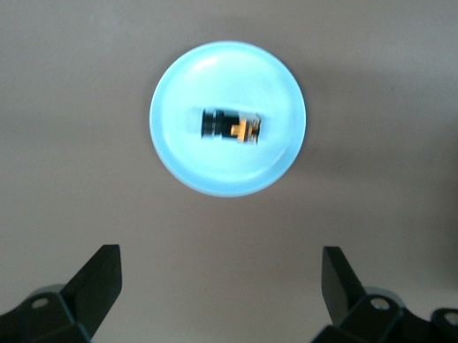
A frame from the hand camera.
What's the depth to the light blue plate located at (x=237, y=76) (meters)? 0.406
What's the sideways correction so the jaws line up with the light blue plate located at (x=237, y=76) (meters)? Use signs: + is right. 0.003
Quick one: in the hand's frame, is the light blue plate located at (x=237, y=76) up or down from the tool line, and how far (meters)? Use signs: + is up. 0.110
